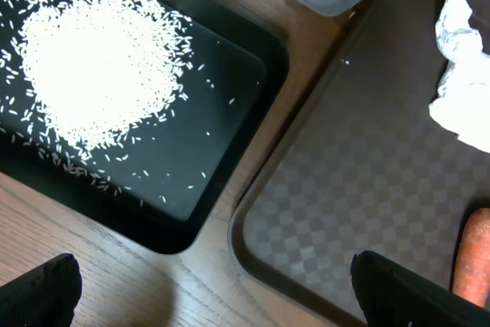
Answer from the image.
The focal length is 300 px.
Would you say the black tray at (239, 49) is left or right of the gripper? right
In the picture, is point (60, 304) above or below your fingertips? below
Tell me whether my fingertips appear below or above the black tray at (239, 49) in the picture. below
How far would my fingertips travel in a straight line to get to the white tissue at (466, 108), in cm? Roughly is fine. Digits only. 27
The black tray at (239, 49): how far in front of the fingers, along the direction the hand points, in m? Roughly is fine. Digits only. 0.19
